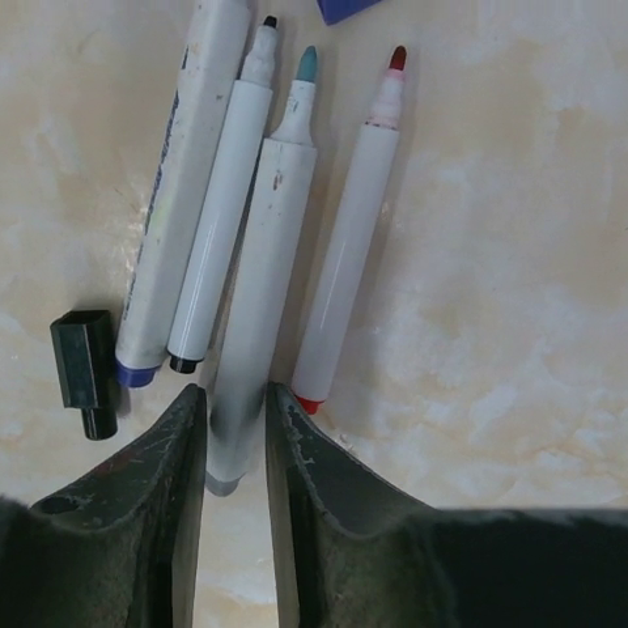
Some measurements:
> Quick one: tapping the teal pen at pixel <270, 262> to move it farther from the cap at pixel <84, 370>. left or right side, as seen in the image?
Left.
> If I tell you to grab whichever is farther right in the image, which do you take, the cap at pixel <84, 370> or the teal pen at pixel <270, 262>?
The teal pen.
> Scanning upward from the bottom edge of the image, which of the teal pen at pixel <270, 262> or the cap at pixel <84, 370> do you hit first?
The cap.
